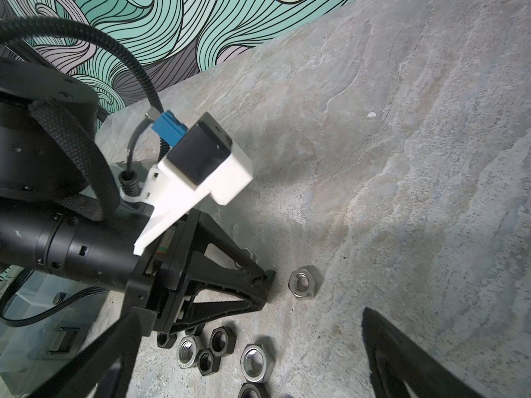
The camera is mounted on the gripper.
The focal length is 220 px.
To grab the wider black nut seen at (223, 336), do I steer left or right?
Left, that's it.
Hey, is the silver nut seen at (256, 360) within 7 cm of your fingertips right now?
no
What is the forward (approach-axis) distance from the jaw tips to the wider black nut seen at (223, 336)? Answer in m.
0.067 m ahead.
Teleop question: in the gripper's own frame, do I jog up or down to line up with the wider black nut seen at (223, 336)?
It's down in the gripper's frame.
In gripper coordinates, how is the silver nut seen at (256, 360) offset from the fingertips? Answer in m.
Shift 0.007 m to the right, 0.103 m down and 0.042 m forward.
